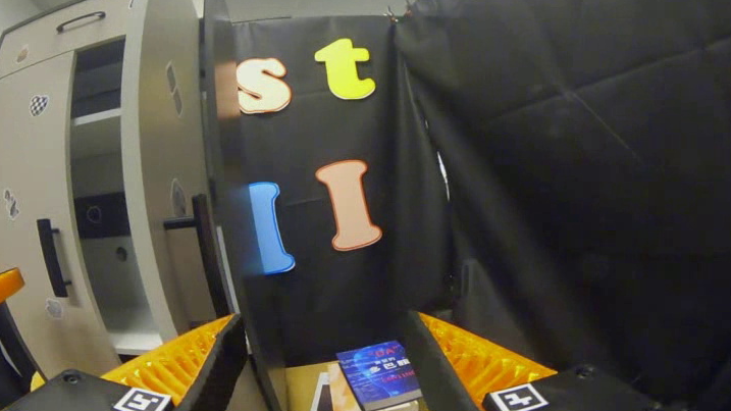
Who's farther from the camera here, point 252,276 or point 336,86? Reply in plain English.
The more distant is point 336,86.

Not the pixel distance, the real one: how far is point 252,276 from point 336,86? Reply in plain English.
About 84.5cm apart.

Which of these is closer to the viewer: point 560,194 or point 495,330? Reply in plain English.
The closer one is point 560,194.

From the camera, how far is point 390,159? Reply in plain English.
About 113.2cm.

